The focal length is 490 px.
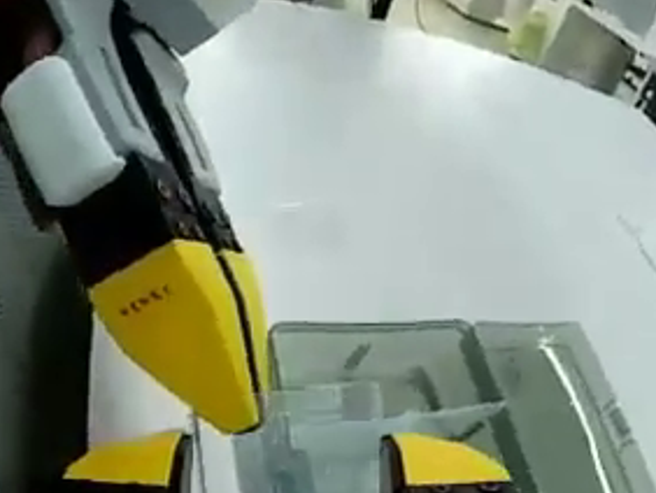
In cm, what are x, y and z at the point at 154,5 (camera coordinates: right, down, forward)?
(-5.2, -7.4, 13.0)

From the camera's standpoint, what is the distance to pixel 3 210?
0.201 m

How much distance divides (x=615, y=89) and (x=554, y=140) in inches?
161.21

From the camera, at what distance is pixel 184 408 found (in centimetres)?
22.5

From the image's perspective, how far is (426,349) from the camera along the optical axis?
270 millimetres

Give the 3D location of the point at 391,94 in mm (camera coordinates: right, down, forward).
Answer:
(79, -179, 561)

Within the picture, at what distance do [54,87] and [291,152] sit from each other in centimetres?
32.3

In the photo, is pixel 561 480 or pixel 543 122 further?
pixel 543 122

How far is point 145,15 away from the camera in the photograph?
0.133 m

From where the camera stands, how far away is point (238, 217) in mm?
331

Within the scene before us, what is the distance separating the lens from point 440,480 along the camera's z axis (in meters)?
0.089

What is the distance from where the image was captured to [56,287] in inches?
9.36

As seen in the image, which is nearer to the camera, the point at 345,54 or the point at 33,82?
the point at 33,82

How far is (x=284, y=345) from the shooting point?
0.753 ft

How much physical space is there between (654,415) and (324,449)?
0.319 m

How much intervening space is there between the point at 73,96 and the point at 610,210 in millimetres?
628
